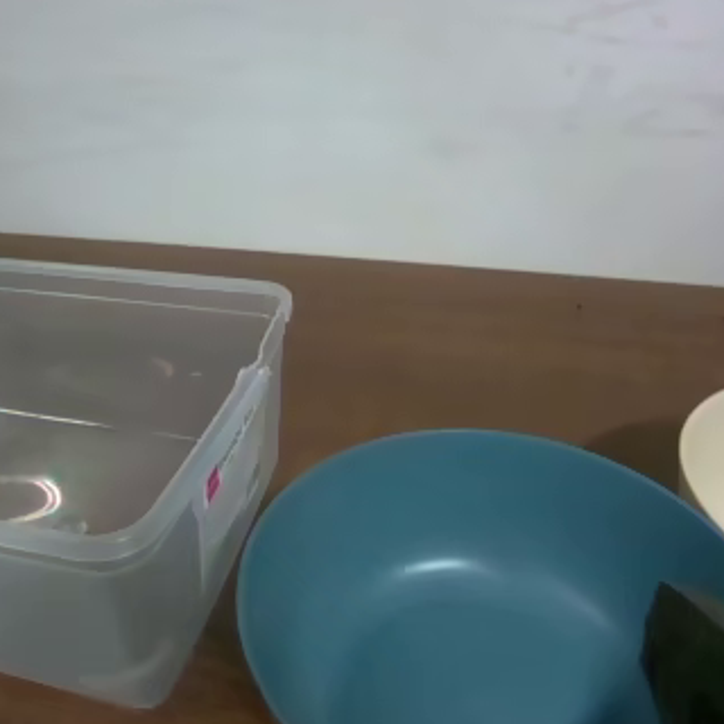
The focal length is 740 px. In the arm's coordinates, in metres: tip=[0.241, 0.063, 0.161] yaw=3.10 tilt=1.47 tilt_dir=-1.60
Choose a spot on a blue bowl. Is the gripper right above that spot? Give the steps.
Blue bowl: pixel (487, 614)
Spot straight below the gripper: below the image
Offset right in the image ≈ 0.085 m
Offset up in the image ≈ 0.142 m
Image right, in the arm's axes = (cos(yaw), sin(yaw)) = (cos(3.10), sin(3.10)) = (-0.999, 0.042)
Image up, in the arm's axes = (-sin(yaw), cos(yaw)) = (-0.042, -0.999)
Move = offset right × image right + offset up × image up = 0.085 × (-0.999, 0.042) + 0.142 × (-0.042, -0.999) = (-0.091, -0.138) m
Target = tip + move = (0.241, 0.063) + (-0.091, -0.138) = (0.150, -0.075) m
Length of the move = √((-0.091)² + (-0.138)²) = 0.165 m
Lined up (within 0.02 m)? 0.165 ≥ 0.02, so no
